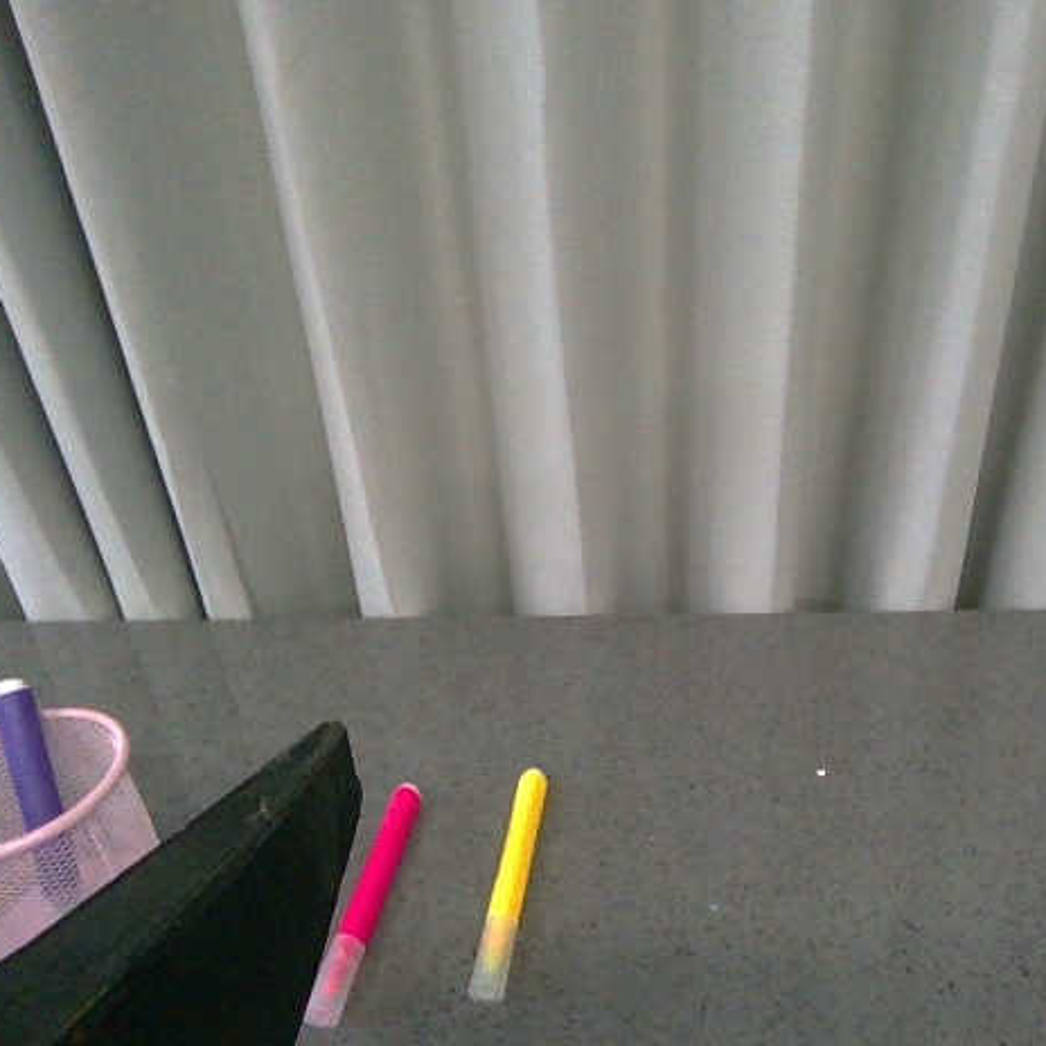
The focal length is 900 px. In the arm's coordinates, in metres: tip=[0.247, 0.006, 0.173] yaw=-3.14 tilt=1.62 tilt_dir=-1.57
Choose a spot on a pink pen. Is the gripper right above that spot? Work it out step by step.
Pink pen: at (370, 891)
Going straight down, the gripper lands: below the picture
Offset right in the picture ≈ -0.144 m
Offset up in the picture ≈ 0.224 m
Picture right, in the arm's axes = (cos(yaw), sin(yaw)) = (cos(-3.14), sin(-3.14)) = (-1.000, -0.002)
Picture up, in the arm's axes = (-sin(yaw), cos(yaw)) = (0.002, -1.000)
Move = offset right * picture right + offset up * picture up = -0.144 * (-1.000, -0.002) + 0.224 * (0.002, -1.000) = (0.144, -0.224) m
New position = tip + move = (0.247, 0.006) + (0.144, -0.224) = (0.391, -0.218) m
Distance to move = sqrt(0.144^2 + (-0.224)^2) = 0.266 m
Lined up (within 0.02 m)? 0.266 >= 0.02, so no
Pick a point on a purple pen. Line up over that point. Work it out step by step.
Purple pen: at (19, 758)
Going straight down, the gripper lands: below the picture
Offset right in the picture ≈ -0.287 m
Offset up in the picture ≈ 0.224 m
Picture right, in the arm's axes = (cos(yaw), sin(yaw)) = (cos(-3.14), sin(-3.14)) = (-1.000, -0.002)
Picture up, in the arm's axes = (-sin(yaw), cos(yaw)) = (0.002, -1.000)
Move = offset right * picture right + offset up * picture up = -0.287 * (-1.000, -0.002) + 0.224 * (0.002, -1.000) = (0.287, -0.223) m
New position = tip + move = (0.247, 0.006) + (0.287, -0.223) = (0.534, -0.217) m
Distance to move = sqrt(0.287^2 + (-0.223)^2) = 0.363 m
Lined up already (within 0.02 m)? 0.363 >= 0.02, so no
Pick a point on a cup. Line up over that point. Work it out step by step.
Cup: at (5, 869)
Going straight down, the gripper lands: below the picture
Offset right in the picture ≈ -0.262 m
Offset up in the picture ≈ 0.171 m
Picture right, in the arm's axes = (cos(yaw), sin(yaw)) = (cos(-3.14), sin(-3.14)) = (-1.000, -0.002)
Picture up, in the arm's axes = (-sin(yaw), cos(yaw)) = (0.002, -1.000)
Move = offset right * picture right + offset up * picture up = -0.262 * (-1.000, -0.002) + 0.171 * (0.002, -1.000) = (0.262, -0.170) m
New position = tip + move = (0.247, 0.006) + (0.262, -0.170) = (0.509, -0.164) m
Distance to move = sqrt(0.262^2 + (-0.170)^2) = 0.312 m
Lined up already (within 0.02 m)? 0.312 >= 0.02, so no
